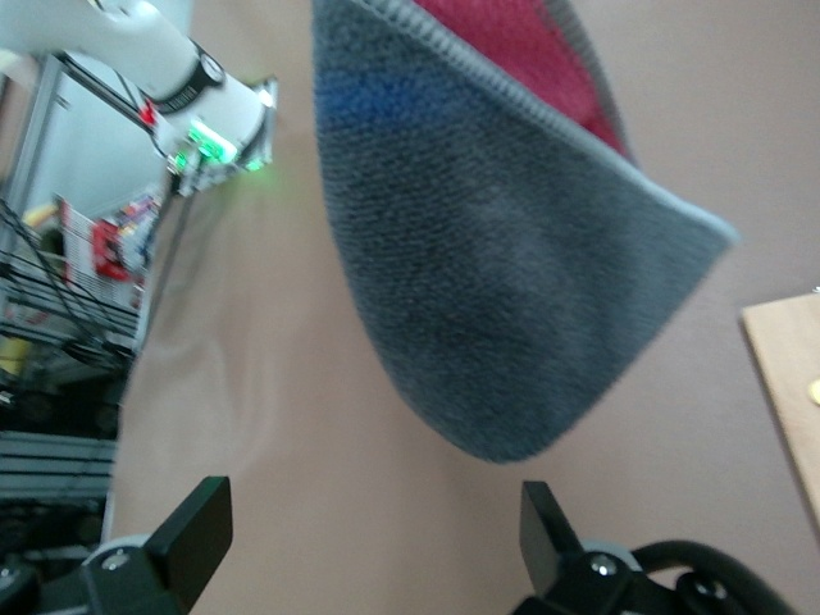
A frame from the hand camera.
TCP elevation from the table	0.381 m.
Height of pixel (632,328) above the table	0.352 m.
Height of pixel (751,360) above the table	0.000 m.
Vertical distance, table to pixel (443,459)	0.000 m.
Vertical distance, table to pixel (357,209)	0.437 m.
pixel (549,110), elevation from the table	0.426 m.
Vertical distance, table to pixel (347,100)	0.457 m.
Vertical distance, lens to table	0.535 m.
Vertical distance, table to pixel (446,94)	0.448 m.
